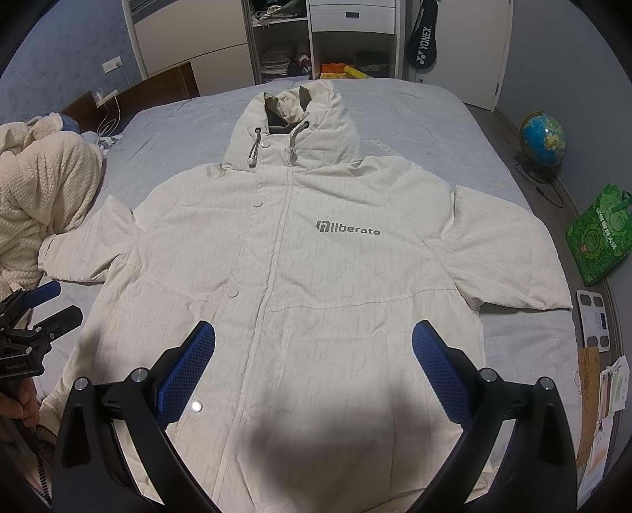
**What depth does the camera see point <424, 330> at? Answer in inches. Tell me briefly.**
Its depth is about 3.8 inches.

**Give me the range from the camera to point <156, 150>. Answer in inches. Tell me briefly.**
Close to 24.4 inches.

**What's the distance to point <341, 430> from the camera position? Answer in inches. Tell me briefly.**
About 6.9 inches from the camera.

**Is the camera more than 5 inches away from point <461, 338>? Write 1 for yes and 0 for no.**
1

